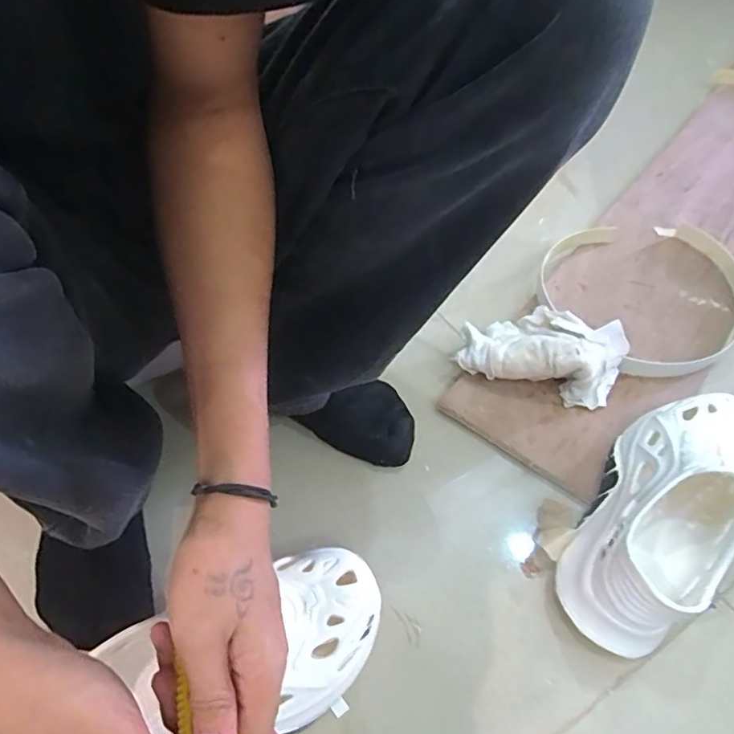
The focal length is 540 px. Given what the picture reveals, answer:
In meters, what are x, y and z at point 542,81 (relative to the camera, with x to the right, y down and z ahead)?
(0.076, -0.122, 0.250)

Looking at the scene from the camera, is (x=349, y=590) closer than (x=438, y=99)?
No

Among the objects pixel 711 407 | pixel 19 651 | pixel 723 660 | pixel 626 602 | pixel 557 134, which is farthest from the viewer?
pixel 711 407

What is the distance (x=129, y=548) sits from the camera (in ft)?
1.42

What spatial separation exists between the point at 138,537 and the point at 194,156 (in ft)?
1.03

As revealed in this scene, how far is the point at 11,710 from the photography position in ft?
0.64

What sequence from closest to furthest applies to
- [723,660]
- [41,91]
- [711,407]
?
1. [41,91]
2. [723,660]
3. [711,407]

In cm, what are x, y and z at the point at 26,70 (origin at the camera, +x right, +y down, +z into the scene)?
(-13.8, -11.8, 23.1)

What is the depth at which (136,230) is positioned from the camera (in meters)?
0.37

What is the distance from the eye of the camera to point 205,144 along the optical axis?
0.982 feet

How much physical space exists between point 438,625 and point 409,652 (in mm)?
33

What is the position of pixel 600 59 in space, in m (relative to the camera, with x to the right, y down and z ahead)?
(0.100, -0.130, 0.248)

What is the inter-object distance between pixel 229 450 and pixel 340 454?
0.858ft

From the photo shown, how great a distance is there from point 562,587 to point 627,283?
1.360 ft

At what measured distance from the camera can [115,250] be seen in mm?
356

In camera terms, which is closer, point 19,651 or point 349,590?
point 19,651

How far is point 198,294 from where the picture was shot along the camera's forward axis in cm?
28.9

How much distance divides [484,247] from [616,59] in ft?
0.35

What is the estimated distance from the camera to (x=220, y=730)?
218mm

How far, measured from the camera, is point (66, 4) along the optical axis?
22.0 centimetres

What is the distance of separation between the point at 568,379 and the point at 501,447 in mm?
103

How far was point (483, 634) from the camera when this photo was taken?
0.42 m

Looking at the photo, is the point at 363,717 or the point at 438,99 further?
the point at 363,717
